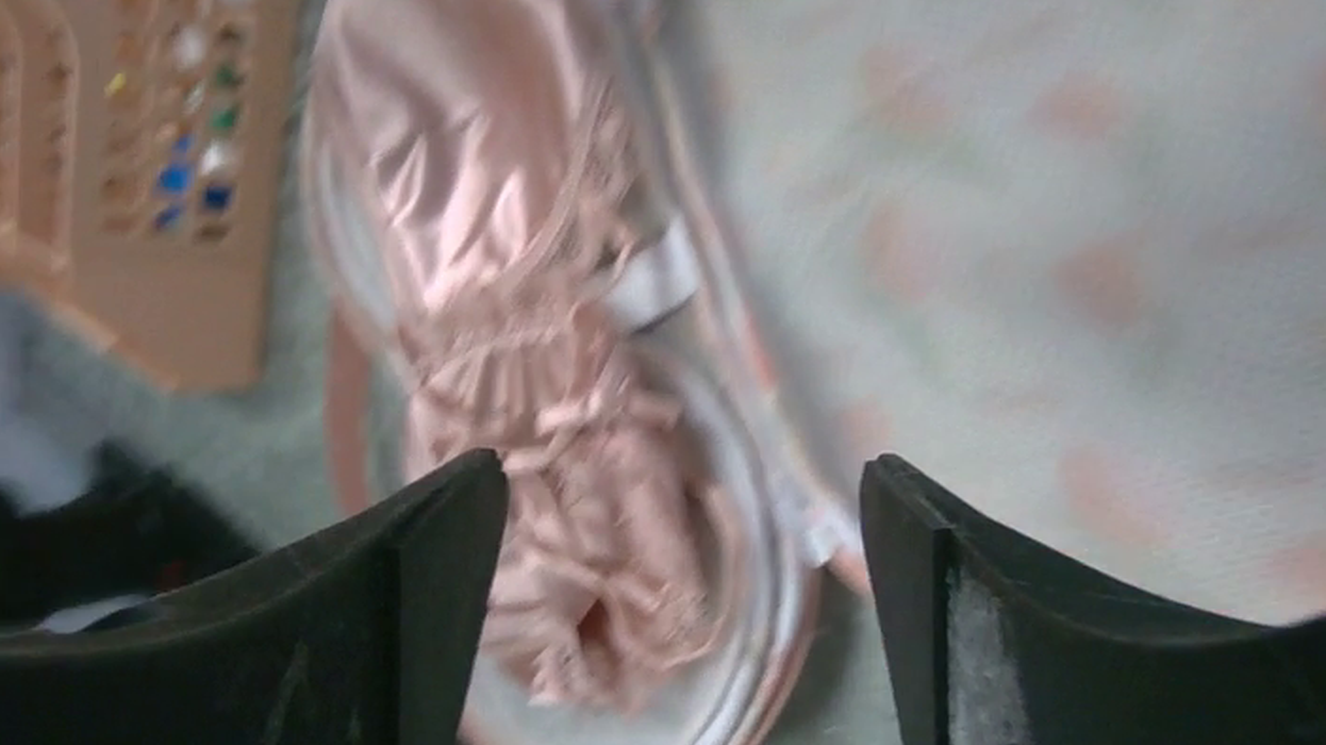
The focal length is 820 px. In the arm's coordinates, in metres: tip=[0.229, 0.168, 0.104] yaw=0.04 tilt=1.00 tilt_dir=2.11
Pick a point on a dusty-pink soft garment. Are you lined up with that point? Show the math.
Dusty-pink soft garment: at (463, 99)
Spot straight below the gripper: (919, 417)
Gap right in the image ~ -0.141 m
Gap up in the image ~ 0.103 m
Image right, in the arm's axes = (cos(yaw), sin(yaw)) = (cos(0.04), sin(0.04)) = (0.999, 0.040)
Image up, in the arm's axes = (-sin(yaw), cos(yaw)) = (-0.040, 0.999)
Move = gap right * image right + gap up * image up = -0.141 * (0.999, 0.040) + 0.103 * (-0.040, 0.999) = (-0.145, 0.097) m
New position = tip + move = (0.229, 0.168) + (-0.145, 0.097) = (0.084, 0.265) m
Distance to move = sqrt((-0.145)**2 + 0.097**2) = 0.174 m
Lined up (within 0.02 m)? 0.174 >= 0.02, so no
